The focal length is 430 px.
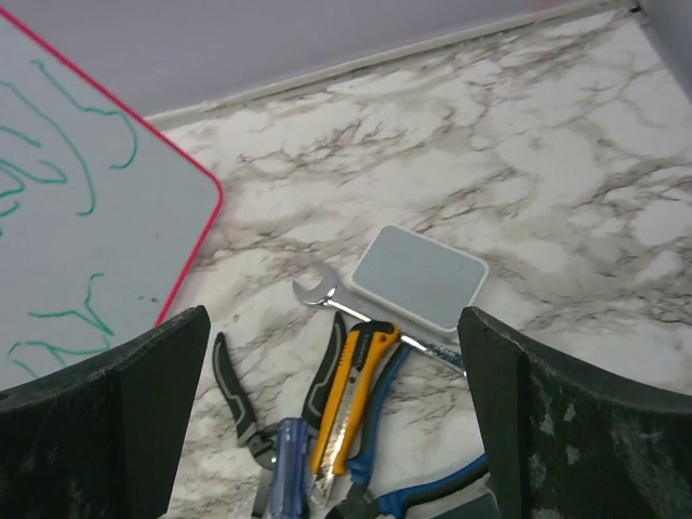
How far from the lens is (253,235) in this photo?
0.446m

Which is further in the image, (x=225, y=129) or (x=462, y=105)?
(x=225, y=129)

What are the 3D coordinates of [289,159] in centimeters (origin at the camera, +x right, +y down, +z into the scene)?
(-6.9, -11.8, 48.3)

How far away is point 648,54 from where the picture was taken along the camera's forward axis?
431mm

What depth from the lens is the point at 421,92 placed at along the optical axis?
0.483 m

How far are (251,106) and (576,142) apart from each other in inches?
15.00

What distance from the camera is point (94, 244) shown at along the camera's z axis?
36.0 cm

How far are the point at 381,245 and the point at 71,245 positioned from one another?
26.0 cm

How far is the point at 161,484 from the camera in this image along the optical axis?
11.2 centimetres

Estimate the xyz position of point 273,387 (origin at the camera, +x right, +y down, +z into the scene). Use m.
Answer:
(-0.066, 0.108, 0.367)

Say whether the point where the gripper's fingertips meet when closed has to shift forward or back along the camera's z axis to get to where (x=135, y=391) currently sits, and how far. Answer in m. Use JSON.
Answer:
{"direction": "back", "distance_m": 0.050}

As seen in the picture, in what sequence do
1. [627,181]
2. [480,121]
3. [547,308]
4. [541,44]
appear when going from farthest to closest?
[541,44] → [480,121] → [627,181] → [547,308]

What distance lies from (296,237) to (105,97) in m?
0.210

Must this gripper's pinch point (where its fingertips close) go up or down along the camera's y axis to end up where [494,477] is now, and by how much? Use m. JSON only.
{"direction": "down", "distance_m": 0.037}

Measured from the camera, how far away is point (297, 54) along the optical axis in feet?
1.748

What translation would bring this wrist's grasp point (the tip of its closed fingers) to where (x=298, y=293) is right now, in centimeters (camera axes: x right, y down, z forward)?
(-4.1, 0.9, 24.9)

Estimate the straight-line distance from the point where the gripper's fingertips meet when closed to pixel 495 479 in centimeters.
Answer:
7.0

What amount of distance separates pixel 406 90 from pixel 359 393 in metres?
0.346

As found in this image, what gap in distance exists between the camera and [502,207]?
1.287ft

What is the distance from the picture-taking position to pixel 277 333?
38.9cm

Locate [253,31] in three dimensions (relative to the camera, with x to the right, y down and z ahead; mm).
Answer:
(-114, -274, 499)

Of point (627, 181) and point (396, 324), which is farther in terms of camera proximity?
point (627, 181)

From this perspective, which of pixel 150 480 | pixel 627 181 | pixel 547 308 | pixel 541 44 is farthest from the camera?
pixel 541 44

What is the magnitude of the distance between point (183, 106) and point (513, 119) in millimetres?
431

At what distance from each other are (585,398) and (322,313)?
1.056 ft

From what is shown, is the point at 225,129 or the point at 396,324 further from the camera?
the point at 225,129

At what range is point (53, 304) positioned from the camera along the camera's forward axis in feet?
1.103
